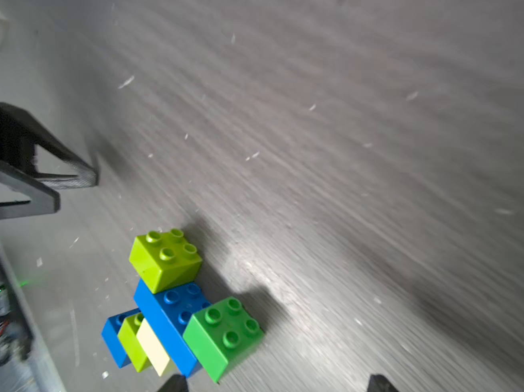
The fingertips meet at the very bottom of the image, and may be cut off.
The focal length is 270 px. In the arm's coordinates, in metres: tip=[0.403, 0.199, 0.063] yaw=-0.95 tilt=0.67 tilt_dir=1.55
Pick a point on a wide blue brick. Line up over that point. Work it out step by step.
Wide blue brick: pixel (168, 308)
Spot straight below the gripper: (340, 333)
Gap right in the picture ≈ -0.103 m
Gap up in the picture ≈ 0.001 m
Picture right, in the arm's axes = (cos(yaw), sin(yaw)) = (cos(-0.95), sin(-0.95)) = (0.582, -0.813)
Picture up, in the arm's axes = (-sin(yaw), cos(yaw)) = (0.813, 0.582)
Move = gap right · picture right + gap up · picture up = -0.103 · (0.582, -0.813) + 0.001 · (0.813, 0.582) = (-0.059, 0.084) m
Goal = tip + move = (0.403, 0.199) + (-0.059, 0.084) = (0.344, 0.283) m
Distance to move = √((-0.059)² + 0.084²) = 0.103 m
Already lined up (within 0.02 m)? 0.103 ≥ 0.02, so no
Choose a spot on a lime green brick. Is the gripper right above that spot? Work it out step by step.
Lime green brick: pixel (165, 258)
Spot straight below the gripper: (340, 333)
Gap right in the picture ≈ -0.103 m
Gap up in the picture ≈ 0.029 m
Picture right, in the arm's axes = (cos(yaw), sin(yaw)) = (cos(-0.95), sin(-0.95)) = (0.582, -0.813)
Picture up, in the arm's axes = (-sin(yaw), cos(yaw)) = (0.813, 0.582)
Move = gap right · picture right + gap up · picture up = -0.103 · (0.582, -0.813) + 0.029 · (0.813, 0.582) = (-0.036, 0.101) m
Goal = tip + move = (0.403, 0.199) + (-0.036, 0.101) = (0.367, 0.300) m
Distance to move = √((-0.036)² + 0.101²) = 0.107 m
Lined up (within 0.02 m)? 0.107 ≥ 0.02, so no
